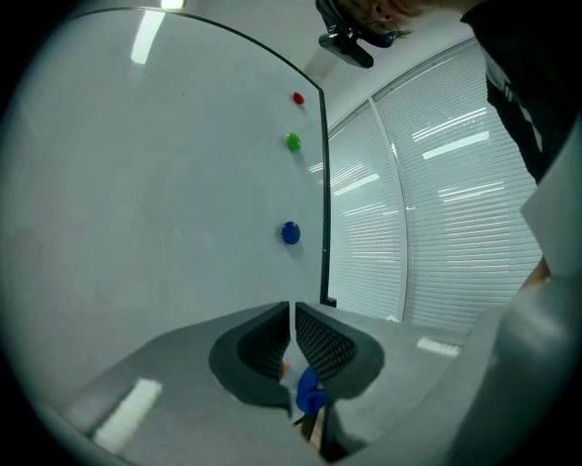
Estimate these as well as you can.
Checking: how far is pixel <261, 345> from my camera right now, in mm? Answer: I'd say 67 mm.
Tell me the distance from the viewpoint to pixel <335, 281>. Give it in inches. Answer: Around 36.2 in.
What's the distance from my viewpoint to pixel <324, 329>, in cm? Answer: I'd say 7.0 cm.
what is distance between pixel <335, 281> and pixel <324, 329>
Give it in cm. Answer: Roughly 94.0 cm.
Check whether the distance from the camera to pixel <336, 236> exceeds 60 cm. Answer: Yes.
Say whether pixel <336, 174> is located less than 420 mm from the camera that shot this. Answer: No.
